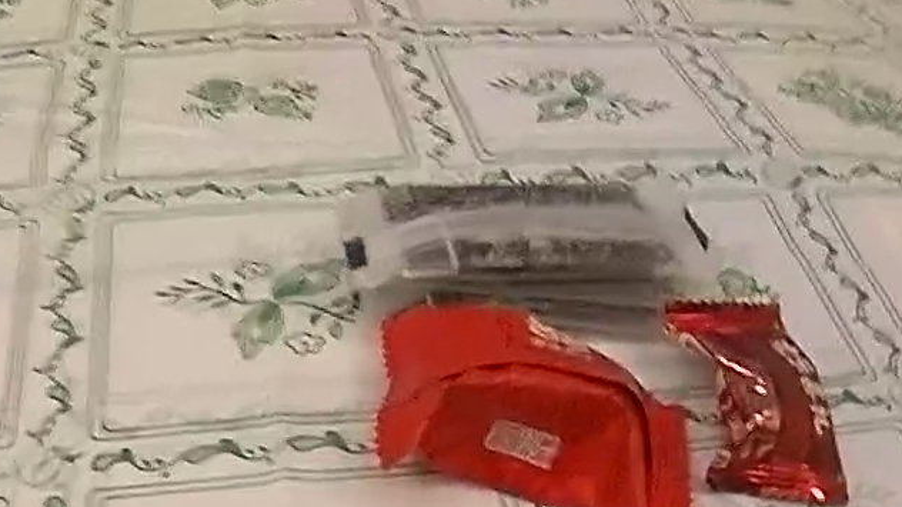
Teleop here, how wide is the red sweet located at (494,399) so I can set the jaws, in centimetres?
3.3 cm.
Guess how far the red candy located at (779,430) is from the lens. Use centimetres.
21.4 cm.
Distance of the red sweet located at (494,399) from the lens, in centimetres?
20.2 cm.
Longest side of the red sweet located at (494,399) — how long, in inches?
2.4 in.
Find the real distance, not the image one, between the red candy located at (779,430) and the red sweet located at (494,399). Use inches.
2.5 in.
